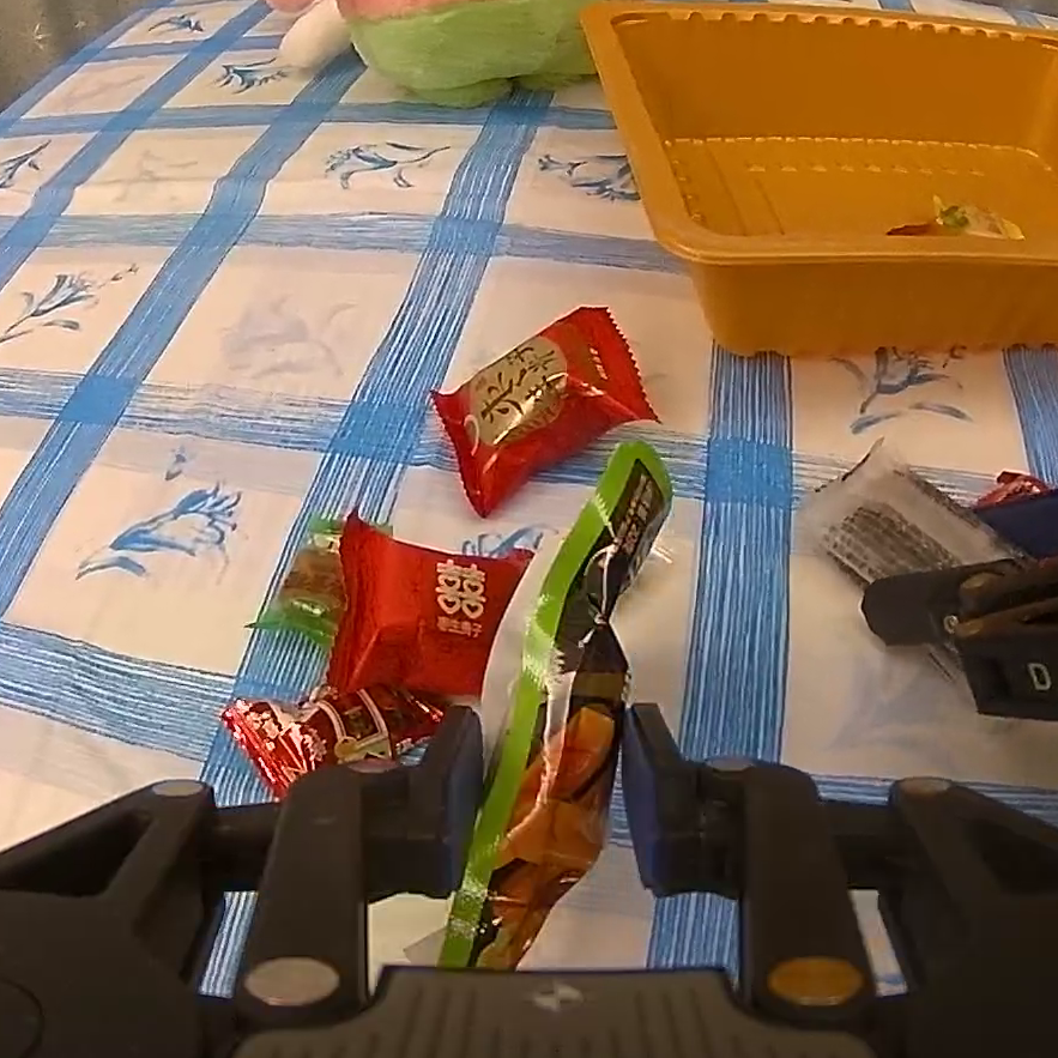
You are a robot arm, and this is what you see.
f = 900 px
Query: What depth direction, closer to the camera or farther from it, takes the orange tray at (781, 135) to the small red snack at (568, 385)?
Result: closer
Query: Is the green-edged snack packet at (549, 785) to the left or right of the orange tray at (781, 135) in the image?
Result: left
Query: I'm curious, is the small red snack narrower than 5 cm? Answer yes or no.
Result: yes
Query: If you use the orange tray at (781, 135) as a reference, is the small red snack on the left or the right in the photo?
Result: left
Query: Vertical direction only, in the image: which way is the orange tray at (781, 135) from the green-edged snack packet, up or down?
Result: up
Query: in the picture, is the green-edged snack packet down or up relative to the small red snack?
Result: down
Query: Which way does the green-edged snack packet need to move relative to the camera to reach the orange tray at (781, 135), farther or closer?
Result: farther
